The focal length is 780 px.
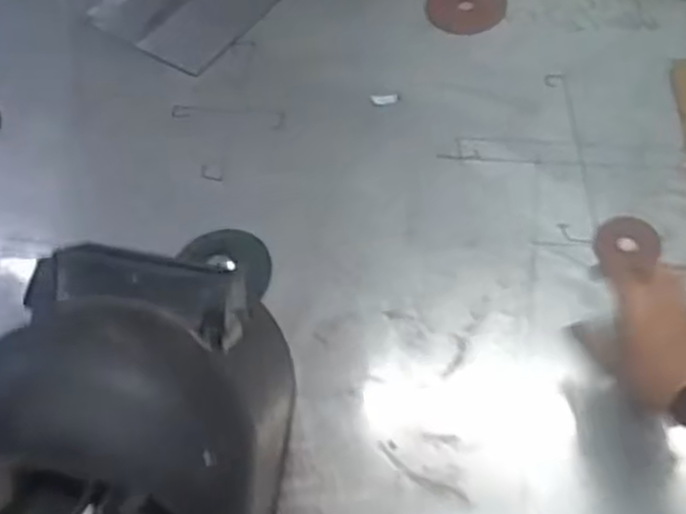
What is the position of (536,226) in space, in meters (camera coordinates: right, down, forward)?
(0.188, -0.030, 0.738)

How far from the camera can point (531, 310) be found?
69.8 cm

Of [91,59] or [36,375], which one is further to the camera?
[91,59]

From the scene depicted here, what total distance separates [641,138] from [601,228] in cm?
12.7

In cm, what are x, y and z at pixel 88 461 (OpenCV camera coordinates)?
(-13.7, 11.1, 44.8)

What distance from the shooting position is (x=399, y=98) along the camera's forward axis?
85.1 cm

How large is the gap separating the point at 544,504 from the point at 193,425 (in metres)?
0.30

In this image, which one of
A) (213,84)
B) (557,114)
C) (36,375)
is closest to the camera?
(36,375)

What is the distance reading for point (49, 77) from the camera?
928 mm

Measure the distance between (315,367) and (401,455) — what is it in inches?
4.37

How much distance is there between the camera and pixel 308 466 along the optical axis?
2.138 feet

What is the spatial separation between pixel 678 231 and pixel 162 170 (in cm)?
52.7

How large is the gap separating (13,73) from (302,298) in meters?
0.47

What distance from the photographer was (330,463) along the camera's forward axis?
651mm

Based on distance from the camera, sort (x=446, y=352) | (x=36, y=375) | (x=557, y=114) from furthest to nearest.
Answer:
(x=557, y=114)
(x=446, y=352)
(x=36, y=375)

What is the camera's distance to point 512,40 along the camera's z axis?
0.87 meters

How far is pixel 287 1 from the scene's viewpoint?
955mm

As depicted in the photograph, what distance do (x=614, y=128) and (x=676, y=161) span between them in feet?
0.24

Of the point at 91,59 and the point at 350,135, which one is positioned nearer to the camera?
the point at 350,135

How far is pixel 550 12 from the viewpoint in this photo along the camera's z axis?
89.3 centimetres

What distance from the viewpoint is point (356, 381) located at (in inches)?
26.91

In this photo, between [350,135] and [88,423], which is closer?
[88,423]

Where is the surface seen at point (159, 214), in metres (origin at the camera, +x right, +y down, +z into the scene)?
(-0.181, -0.044, 0.808)
